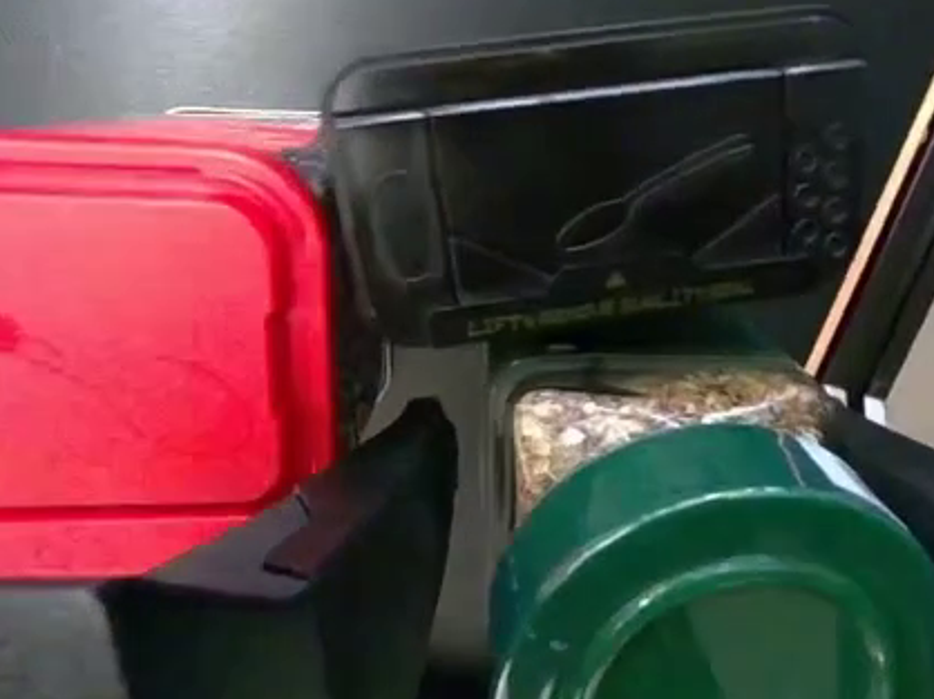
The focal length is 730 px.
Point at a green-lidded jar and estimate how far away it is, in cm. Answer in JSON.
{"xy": [716, 579], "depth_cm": 6.4}
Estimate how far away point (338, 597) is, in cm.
6.1
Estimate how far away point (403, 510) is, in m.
0.077
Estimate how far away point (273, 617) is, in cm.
5.1
